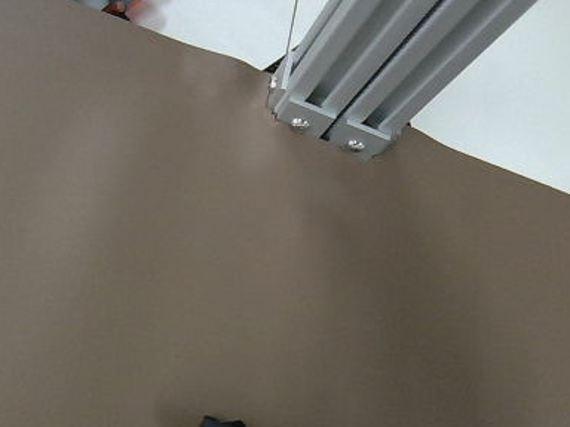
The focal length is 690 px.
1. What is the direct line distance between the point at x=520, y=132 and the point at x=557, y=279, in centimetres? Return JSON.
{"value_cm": 16.6}
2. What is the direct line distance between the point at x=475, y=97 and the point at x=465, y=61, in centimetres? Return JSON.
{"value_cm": 23.6}
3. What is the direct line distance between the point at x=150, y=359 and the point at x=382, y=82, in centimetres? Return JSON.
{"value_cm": 16.3}
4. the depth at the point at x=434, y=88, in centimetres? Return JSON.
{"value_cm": 32.6}
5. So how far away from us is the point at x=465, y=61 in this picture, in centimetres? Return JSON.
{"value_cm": 30.7}
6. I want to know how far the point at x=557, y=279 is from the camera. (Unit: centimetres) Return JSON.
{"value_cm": 40.7}
